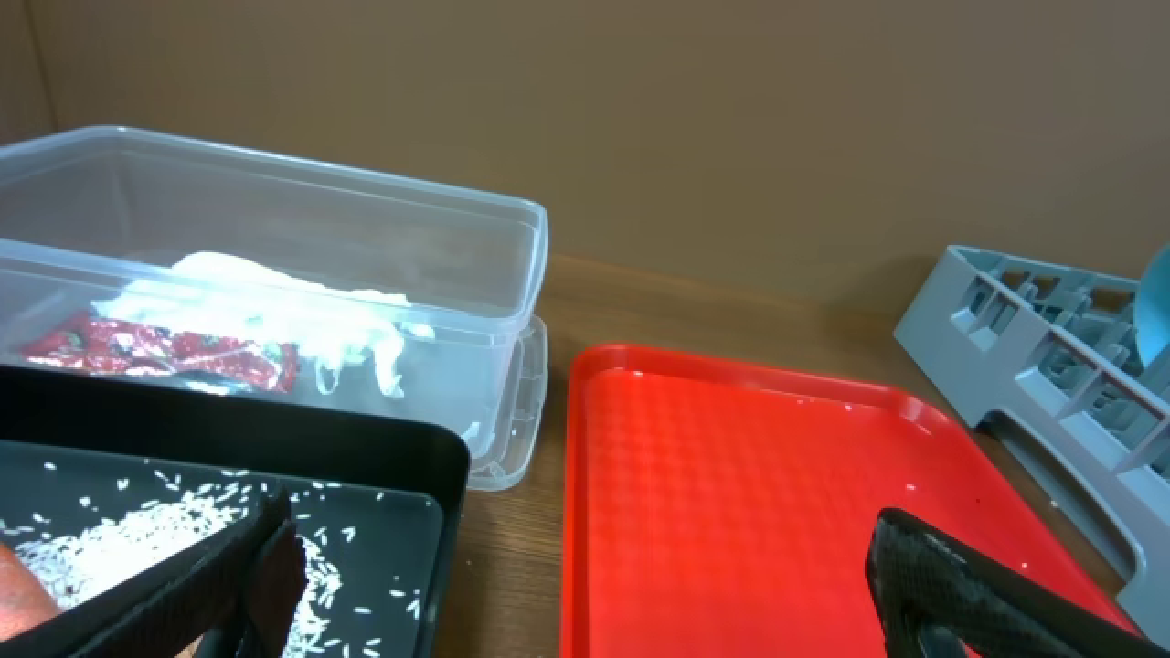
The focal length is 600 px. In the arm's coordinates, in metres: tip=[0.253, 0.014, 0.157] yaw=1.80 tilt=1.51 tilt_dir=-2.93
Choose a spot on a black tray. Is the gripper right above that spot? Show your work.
Black tray: pixel (112, 430)
Where the gripper would land: below the image
Offset right in the image ≈ -0.205 m
Offset up in the image ≈ 0.160 m
Image right, in the arm's axes = (cos(yaw), sin(yaw)) = (cos(1.80), sin(1.80)) = (-0.227, 0.974)
Image up, in the arm's axes = (-sin(yaw), cos(yaw)) = (-0.974, -0.227)
Move = offset right * image right + offset up * image up = -0.205 * (-0.227, 0.974) + 0.160 * (-0.974, -0.227) = (-0.109, -0.236) m
Target = tip + move = (0.253, 0.014) + (-0.109, -0.236) = (0.144, -0.222) m
Length of the move = sqrt((-0.109)^2 + (-0.236)^2) = 0.260 m
Lined up (within 0.02 m)? 0.260 >= 0.02, so no
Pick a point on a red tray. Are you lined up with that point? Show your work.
Red tray: pixel (741, 459)
Where the gripper would land: below the image
Offset right in the image ≈ 0.137 m
Offset up in the image ≈ 0.226 m
Image right, in the arm's axes = (cos(yaw), sin(yaw)) = (cos(1.80), sin(1.80)) = (-0.227, 0.974)
Image up, in the arm's axes = (-sin(yaw), cos(yaw)) = (-0.974, -0.227)
Move = offset right * image right + offset up * image up = 0.137 * (-0.227, 0.974) + 0.226 * (-0.974, -0.227) = (-0.251, 0.082) m
Target = tip + move = (0.253, 0.014) + (-0.251, 0.082) = (0.002, 0.096) m
Length of the move = sqrt((-0.251)^2 + 0.082^2) = 0.264 m
Lined up (within 0.02 m)? 0.264 >= 0.02, so no
